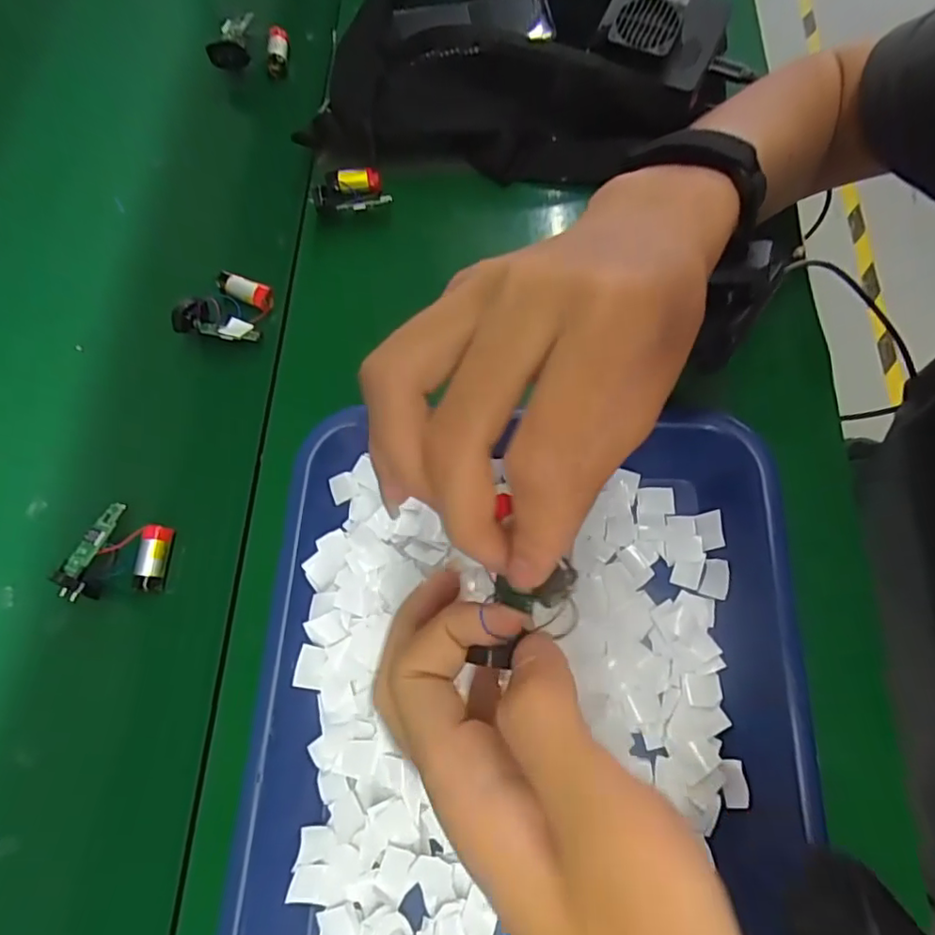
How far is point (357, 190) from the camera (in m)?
0.38
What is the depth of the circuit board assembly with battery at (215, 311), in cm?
37.6
